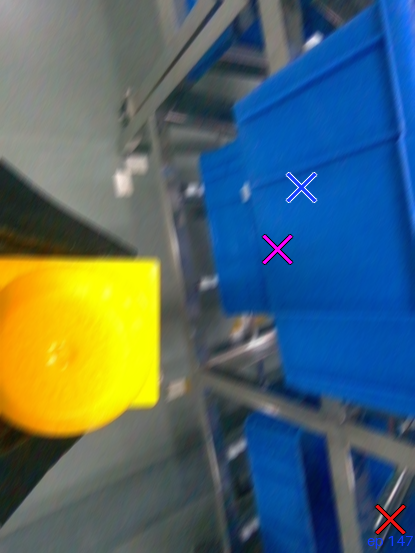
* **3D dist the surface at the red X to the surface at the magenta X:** 57cm
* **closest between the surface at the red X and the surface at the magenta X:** the surface at the magenta X
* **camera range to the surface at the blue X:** 32cm
